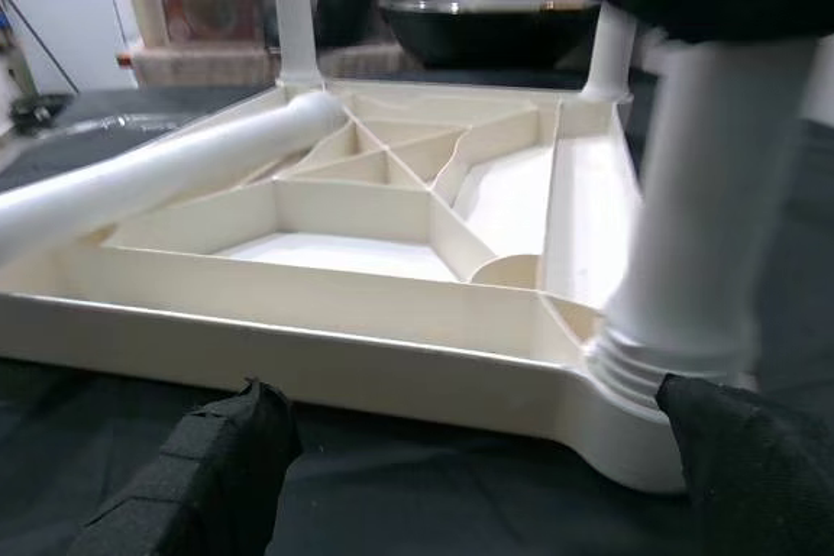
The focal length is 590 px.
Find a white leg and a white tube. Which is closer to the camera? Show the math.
White leg: pixel (294, 36), depth ~ 55.6 cm
White tube: pixel (729, 107), depth ~ 13.3 cm
Compare the depths: 13.3 < 55.6
Closer: white tube
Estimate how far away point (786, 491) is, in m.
0.071
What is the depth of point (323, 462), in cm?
19.9
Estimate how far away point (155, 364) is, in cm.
21.8
